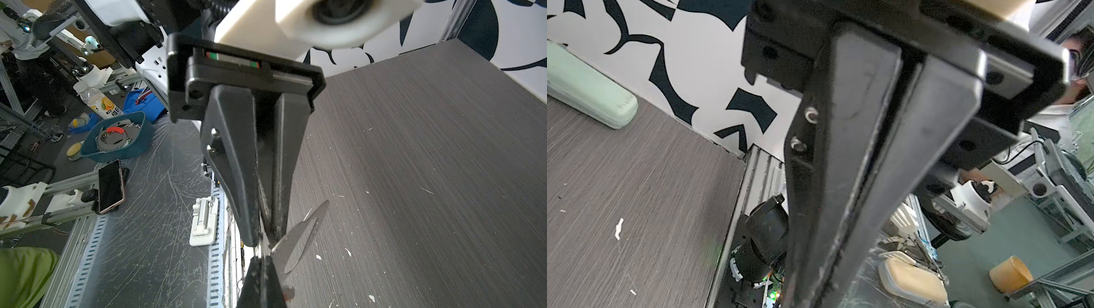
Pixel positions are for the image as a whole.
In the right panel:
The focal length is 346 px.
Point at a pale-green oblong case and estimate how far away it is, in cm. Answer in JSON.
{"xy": [578, 83], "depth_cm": 54.9}
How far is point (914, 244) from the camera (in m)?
0.847
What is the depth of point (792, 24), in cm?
10.4
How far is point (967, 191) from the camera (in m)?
1.233
